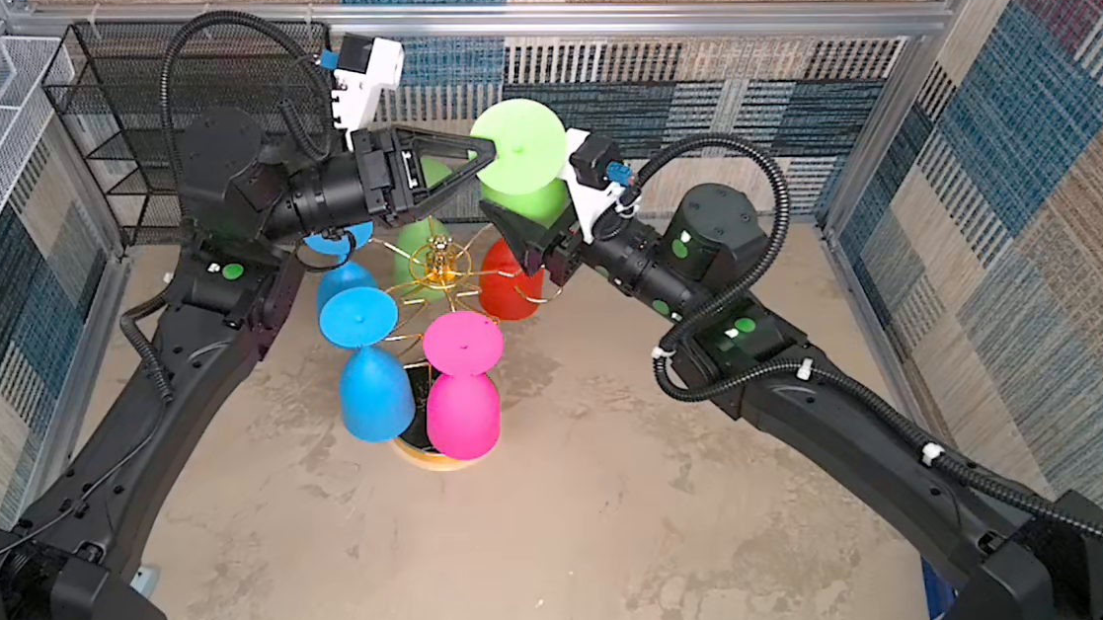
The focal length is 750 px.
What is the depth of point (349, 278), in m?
0.852
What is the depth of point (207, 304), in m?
0.532
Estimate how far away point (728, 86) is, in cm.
107.9
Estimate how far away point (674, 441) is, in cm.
98.1
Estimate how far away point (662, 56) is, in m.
1.041
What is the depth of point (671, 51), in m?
1.037
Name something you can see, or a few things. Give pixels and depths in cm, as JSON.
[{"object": "gold wine glass rack", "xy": [435, 285], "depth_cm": 77.7}, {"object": "pink wine glass", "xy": [463, 345], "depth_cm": 71.0}]
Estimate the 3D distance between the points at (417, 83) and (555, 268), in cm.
52.7
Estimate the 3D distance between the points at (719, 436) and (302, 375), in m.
0.571
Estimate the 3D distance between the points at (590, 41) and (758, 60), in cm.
24.4
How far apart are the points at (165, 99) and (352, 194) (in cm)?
17.0
